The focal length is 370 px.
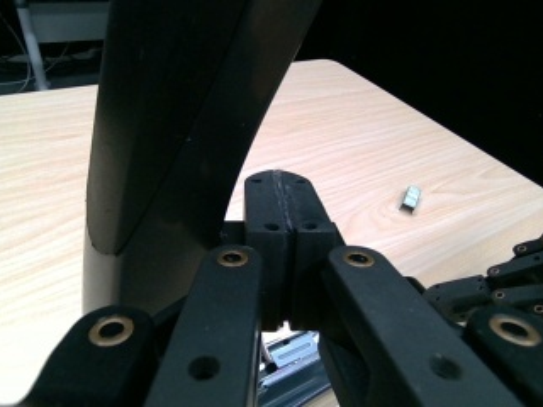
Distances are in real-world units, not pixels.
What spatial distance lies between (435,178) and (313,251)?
1.281 feet

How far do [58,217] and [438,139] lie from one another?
0.462 metres

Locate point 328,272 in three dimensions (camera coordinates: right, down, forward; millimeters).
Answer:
(12, 14, 78)

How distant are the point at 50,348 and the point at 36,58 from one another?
152.0 centimetres

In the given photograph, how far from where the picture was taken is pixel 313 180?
0.390 meters

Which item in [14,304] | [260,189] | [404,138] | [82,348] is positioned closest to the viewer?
[82,348]

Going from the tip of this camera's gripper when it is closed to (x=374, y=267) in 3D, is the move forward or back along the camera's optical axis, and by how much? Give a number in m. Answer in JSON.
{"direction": "back", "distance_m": 0.037}

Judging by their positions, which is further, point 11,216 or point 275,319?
point 11,216

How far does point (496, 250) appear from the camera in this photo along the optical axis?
357 mm

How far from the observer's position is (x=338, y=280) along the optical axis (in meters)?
0.072

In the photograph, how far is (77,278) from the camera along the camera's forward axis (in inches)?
10.01

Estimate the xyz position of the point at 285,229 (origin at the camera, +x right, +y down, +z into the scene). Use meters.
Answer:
(0.003, 0.006, 0.087)

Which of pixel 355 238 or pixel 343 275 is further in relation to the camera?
pixel 355 238

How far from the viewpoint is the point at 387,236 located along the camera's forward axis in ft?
1.127

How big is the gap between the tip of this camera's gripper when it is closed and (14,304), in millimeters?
218

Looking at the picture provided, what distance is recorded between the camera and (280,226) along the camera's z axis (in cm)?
8.7

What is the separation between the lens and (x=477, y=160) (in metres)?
0.481

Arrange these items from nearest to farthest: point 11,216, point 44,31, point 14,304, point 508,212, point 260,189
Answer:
point 260,189 < point 14,304 < point 11,216 < point 508,212 < point 44,31

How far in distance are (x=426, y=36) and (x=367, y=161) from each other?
2.586ft

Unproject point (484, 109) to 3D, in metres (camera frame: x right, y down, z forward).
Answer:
(0.530, -0.235, 0.948)

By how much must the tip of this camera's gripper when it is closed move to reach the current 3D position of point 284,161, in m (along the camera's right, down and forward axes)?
(0.010, -0.052, 0.293)

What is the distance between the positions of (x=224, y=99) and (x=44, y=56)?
1.851 m

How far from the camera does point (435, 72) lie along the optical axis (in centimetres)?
103.3

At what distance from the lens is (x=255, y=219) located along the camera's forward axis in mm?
90

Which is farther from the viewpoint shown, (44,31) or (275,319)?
(44,31)

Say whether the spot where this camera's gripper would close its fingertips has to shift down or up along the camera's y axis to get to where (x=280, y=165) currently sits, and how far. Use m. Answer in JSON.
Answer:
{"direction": "up", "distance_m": 0.048}

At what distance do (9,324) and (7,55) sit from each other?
1856 millimetres
